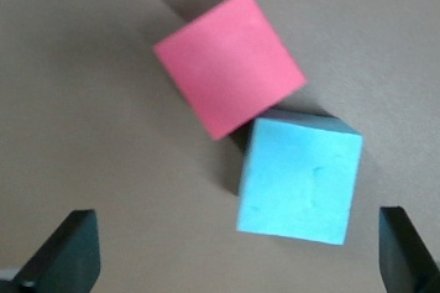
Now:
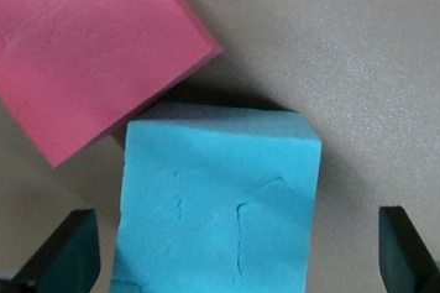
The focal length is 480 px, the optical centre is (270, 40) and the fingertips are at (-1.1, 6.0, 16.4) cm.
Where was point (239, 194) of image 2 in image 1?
[315, 162]
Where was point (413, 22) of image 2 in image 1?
[416, 66]
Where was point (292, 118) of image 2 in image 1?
[339, 122]
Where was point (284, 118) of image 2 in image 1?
[335, 121]
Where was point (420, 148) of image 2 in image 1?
[415, 147]
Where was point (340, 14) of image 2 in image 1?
[370, 58]
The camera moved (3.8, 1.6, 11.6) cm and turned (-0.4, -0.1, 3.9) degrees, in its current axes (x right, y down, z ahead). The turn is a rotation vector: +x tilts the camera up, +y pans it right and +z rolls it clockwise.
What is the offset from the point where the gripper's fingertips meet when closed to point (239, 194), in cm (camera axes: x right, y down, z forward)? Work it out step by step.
In image 1: (315, 162)
Lens distortion: small
With the camera's turn undone = (315, 162) rotated by (0.4, 0.1, -3.9) degrees = (324, 155)
Shift in x = 324 - 239 = 85 px
Pixels from centre = 324 - 270 = 54 px
Depth = (focal length × move right - pixels from centre × move ahead) / shift = (480 × 3.8 - 54 × 11.6) / 85 = (1824 - 626.4) / 85 = 1197.6 / 85 = 14.1 cm
Right of the camera = (x - centre x) × depth / focal length = (239 - 270) × 14.1 / 480 = -0.9 cm
Down from the camera = (y - centre y) × depth / focal length = (194 - 40) × 14.1 / 480 = 4.5 cm
From the fingertips = (right, down, depth) - fingertips = (-0.9, 4.5, 14.1) - (-1.1, 6.0, 16.4) = (0.2, -1.5, -2.3) cm
Between the fingers? maybe
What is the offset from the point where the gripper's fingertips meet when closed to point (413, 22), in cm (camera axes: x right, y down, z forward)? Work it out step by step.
In image 1: (416, 66)
Lens distortion: small
With the camera's turn undone = (416, 66) rotated by (0.4, 0.1, -3.9) degrees = (418, 53)
Shift in y = 53 - 22 = 31 px
Pixels from centre = 53 - 40 = 13 px
Depth = (focal length × move down - pixels from centre × move ahead) / shift = (480 × 1.6 - 13 × 11.6) / 31 = (768 - 150.8) / 31 = 617.2 / 31 = 19.9 cm
Right of the camera = (x - centre x) × depth / focal length = (413 - 270) × 19.9 / 480 = 5.9 cm
Down from the camera = (y - centre y) × depth / focal length = (22 - 40) × 19.9 / 480 = -0.7 cm
From the fingertips = (right, down, depth) - fingertips = (5.9, -0.7, 19.9) - (-1.1, 6.0, 16.4) = (7.0, -6.7, 3.5) cm
Between the fingers? no
